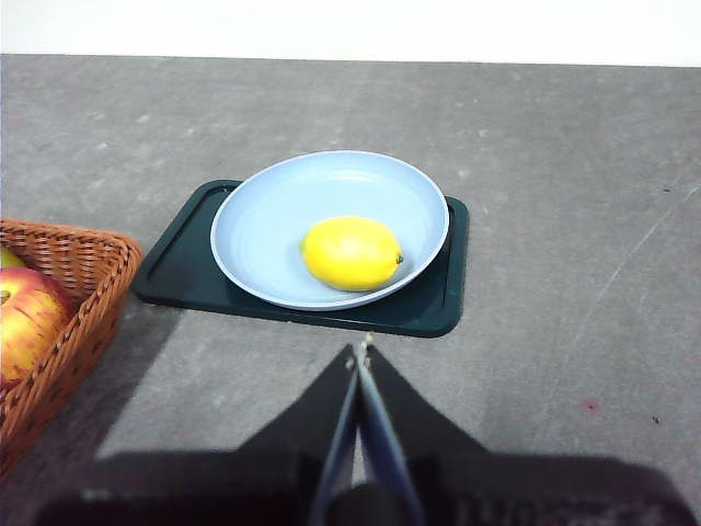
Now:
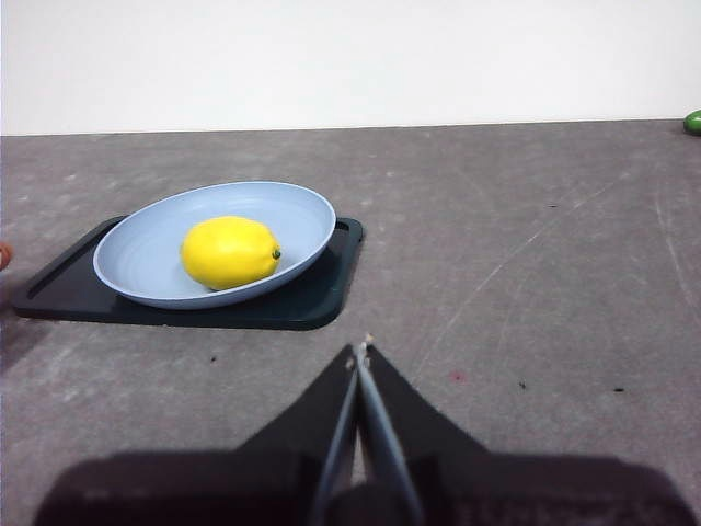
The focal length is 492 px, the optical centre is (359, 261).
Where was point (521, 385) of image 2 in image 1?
[655, 419]
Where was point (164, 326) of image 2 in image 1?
[289, 322]
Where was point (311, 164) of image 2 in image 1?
[395, 114]
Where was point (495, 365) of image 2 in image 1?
[627, 395]
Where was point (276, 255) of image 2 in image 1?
[399, 261]
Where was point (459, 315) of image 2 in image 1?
[583, 330]
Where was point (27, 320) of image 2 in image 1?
[152, 306]
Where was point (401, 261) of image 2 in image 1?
[513, 255]
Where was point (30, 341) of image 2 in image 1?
[162, 332]
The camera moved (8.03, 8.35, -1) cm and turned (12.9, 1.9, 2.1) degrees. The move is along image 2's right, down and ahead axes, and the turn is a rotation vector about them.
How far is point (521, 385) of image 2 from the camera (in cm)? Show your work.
In image 1: (655, 419)
Lens distortion: small
With the camera's turn undone = (655, 419) rotated by (-12.9, -1.9, -2.1) degrees = (670, 536)
Disparity in y = 536 - 385 = 151 px
Pixels from centre = 536 - 261 = 275 px
Depth = (focal length * move down - pixels from centre * move ahead) / disparity = (492 * 8.35 - 275 * (-1)) / 151 = (4108.2 - (-275)) / 151 = 4383.2 / 151 = 29.0 cm
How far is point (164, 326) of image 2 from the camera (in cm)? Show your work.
In image 1: (289, 322)
Lens distortion: small
With the camera's turn undone = (289, 322) rotated by (-12.9, -1.9, -2.1) degrees = (272, 443)
Disparity in y = 443 - 326 = 117 px
Pixels from centre = 443 - 261 = 182 px
Depth = (focal length * move down - pixels from centre * move ahead) / disparity = (492 * 8.35 - 182 * (-1)) / 117 = (4108.2 - (-182)) / 117 = 4290.2 / 117 = 36.7 cm
